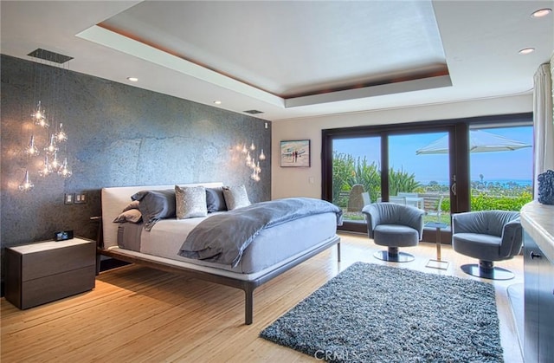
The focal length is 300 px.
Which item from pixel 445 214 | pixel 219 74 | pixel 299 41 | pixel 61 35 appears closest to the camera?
pixel 61 35

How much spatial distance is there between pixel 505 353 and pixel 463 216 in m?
2.34

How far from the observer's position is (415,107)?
220 inches

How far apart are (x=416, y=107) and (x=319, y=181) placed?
7.89 ft

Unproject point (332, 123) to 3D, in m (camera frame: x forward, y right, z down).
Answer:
(6.47, 1.21, -1.25)

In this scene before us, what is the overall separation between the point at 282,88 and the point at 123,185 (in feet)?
9.98

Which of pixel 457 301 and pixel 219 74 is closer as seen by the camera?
pixel 457 301

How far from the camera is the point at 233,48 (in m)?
3.59

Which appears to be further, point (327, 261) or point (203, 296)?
point (327, 261)

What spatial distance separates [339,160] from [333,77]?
88.0 inches

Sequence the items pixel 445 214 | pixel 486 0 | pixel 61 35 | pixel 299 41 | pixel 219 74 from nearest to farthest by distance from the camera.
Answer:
pixel 486 0 < pixel 61 35 < pixel 299 41 < pixel 219 74 < pixel 445 214

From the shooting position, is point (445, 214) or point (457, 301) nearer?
point (457, 301)

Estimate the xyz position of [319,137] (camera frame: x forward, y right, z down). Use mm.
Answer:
(6641, 951, -980)

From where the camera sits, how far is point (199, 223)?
321 centimetres

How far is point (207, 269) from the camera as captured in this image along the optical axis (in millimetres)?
2875

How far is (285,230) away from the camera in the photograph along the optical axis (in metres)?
3.18

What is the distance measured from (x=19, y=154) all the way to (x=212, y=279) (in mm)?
2483

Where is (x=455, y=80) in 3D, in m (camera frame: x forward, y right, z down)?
(3.97, 2.37, -1.34)

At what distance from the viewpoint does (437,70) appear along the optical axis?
433 cm

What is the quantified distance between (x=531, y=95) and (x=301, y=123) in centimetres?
405

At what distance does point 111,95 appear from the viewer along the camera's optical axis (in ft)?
13.2

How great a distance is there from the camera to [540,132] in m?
3.48

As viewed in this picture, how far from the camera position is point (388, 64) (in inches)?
163
